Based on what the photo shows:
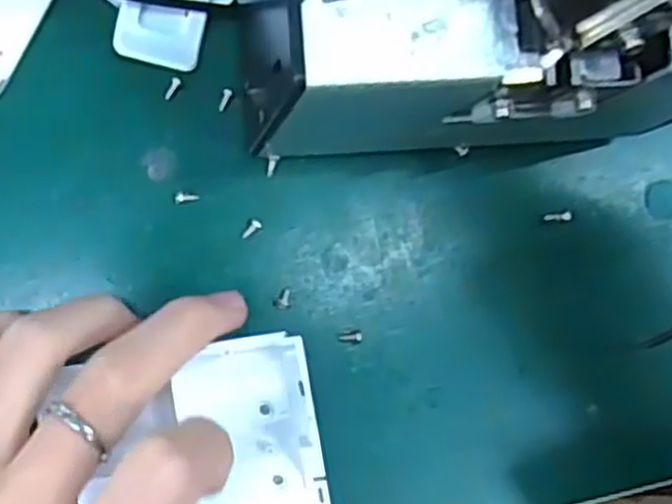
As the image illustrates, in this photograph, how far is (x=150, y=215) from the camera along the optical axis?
0.233 meters

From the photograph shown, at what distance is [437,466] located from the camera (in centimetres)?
24.7

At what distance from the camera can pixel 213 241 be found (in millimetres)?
237

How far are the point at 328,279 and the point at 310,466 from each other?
0.059m

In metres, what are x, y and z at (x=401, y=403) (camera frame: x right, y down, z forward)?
(0.019, 0.048, 0.248)

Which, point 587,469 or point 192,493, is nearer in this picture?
point 192,493

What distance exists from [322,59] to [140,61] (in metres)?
0.088

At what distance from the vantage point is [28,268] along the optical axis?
224mm

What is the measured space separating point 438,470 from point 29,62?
18.3 cm

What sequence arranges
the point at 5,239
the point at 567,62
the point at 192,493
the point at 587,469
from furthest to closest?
1. the point at 587,469
2. the point at 5,239
3. the point at 567,62
4. the point at 192,493

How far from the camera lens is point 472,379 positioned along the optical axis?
0.253 m

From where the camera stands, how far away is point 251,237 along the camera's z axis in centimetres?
23.9

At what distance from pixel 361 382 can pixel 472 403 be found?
0.035 metres

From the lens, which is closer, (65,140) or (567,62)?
(567,62)

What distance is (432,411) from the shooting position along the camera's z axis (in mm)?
250

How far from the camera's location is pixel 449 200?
0.854ft

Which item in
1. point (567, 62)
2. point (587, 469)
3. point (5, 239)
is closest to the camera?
point (567, 62)

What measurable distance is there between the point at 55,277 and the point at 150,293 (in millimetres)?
31

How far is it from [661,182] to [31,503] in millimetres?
222

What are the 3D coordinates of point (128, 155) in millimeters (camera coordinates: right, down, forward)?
(-66, -31, 233)

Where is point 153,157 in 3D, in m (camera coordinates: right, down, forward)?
(-0.059, -0.031, 0.235)

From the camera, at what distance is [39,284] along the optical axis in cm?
22.4

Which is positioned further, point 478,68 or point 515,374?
point 515,374
